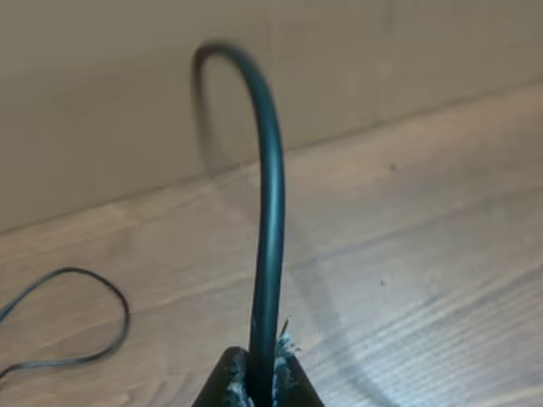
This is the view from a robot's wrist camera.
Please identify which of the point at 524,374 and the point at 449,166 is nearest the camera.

point at 524,374

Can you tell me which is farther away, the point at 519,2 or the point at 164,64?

point at 519,2

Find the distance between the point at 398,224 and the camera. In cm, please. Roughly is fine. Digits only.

66

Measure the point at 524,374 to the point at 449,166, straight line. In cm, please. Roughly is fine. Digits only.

28

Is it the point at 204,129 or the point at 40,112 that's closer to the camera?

point at 40,112

